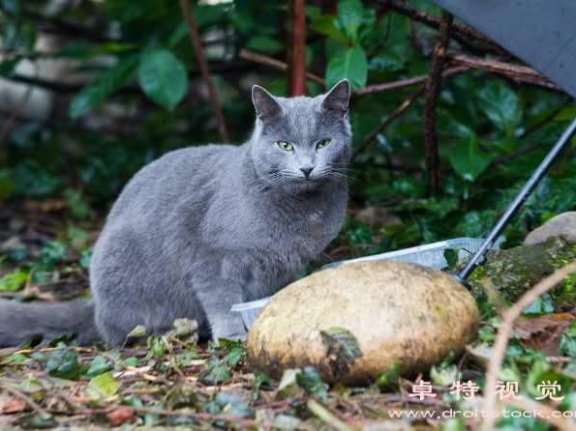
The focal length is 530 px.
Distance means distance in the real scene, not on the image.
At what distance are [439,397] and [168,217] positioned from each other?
4.93 feet

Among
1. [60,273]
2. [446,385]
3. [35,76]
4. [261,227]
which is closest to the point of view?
[446,385]

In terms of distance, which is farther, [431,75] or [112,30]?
[112,30]

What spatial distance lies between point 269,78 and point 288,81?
227 cm

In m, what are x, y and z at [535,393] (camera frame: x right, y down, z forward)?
(0.68, 0.49, 1.46)

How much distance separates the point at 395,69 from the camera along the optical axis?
10.4ft

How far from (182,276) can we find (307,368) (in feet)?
3.55

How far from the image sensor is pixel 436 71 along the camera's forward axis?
2681 mm

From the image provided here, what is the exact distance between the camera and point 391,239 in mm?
2964

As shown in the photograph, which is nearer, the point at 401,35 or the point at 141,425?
the point at 141,425

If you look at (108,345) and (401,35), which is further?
(401,35)

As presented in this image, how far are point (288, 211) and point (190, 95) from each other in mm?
4439

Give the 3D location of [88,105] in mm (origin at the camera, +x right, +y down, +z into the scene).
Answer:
(-1401, -772, 3668)

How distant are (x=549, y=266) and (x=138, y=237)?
1807 mm

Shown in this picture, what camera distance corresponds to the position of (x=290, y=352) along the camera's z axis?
165 cm

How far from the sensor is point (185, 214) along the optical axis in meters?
2.50

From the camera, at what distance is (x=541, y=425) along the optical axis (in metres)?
1.34

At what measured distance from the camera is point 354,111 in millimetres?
3551

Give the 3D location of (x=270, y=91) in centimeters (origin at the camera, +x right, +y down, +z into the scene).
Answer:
(-12, -83, 349)

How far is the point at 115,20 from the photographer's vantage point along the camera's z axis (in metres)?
4.84

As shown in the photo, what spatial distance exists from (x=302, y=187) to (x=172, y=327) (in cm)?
97

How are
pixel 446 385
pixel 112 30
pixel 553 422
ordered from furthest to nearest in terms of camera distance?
pixel 112 30 → pixel 446 385 → pixel 553 422

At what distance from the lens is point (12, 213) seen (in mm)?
4574
